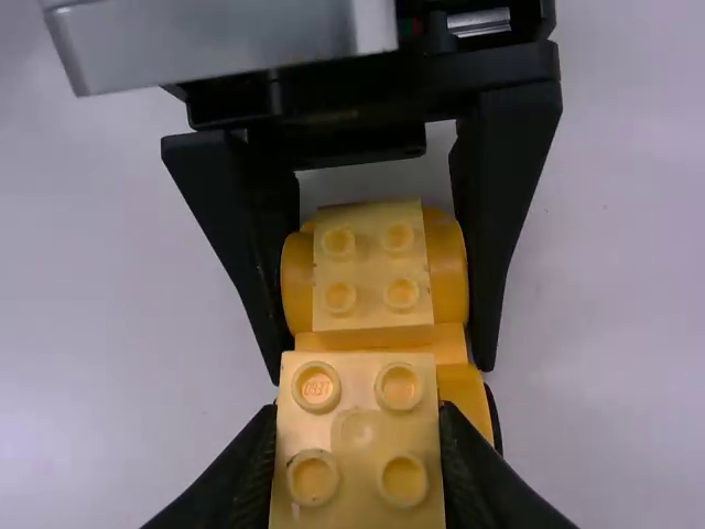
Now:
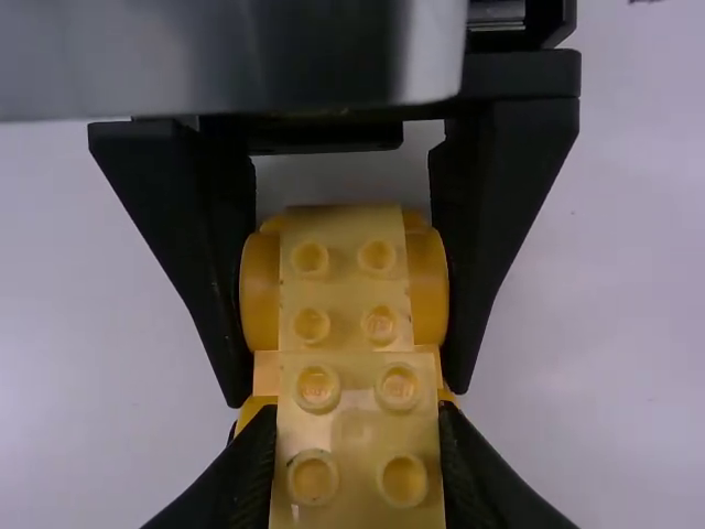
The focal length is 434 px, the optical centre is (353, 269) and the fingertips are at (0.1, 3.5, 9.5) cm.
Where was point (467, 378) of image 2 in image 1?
[492, 355]
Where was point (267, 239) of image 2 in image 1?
[305, 235]
